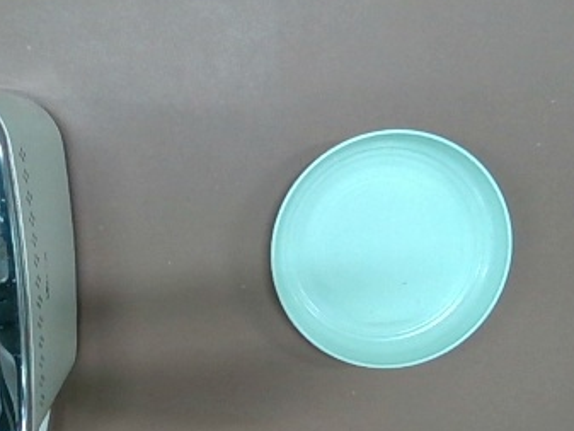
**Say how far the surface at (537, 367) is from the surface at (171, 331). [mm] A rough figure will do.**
327 millimetres

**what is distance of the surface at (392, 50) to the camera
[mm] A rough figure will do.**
559 millimetres from the camera.

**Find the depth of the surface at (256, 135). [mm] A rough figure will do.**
Somewhere near 551 millimetres.

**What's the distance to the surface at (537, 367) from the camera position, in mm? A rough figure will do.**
613 millimetres from the camera.

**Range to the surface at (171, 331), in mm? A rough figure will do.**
Somewhere near 560 millimetres.

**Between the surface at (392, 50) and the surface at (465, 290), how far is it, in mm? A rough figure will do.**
About 210 millimetres apart.

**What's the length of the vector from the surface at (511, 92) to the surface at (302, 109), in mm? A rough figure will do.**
That's roughly 173 millimetres.

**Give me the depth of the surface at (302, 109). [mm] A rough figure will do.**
Maybe 554 millimetres.

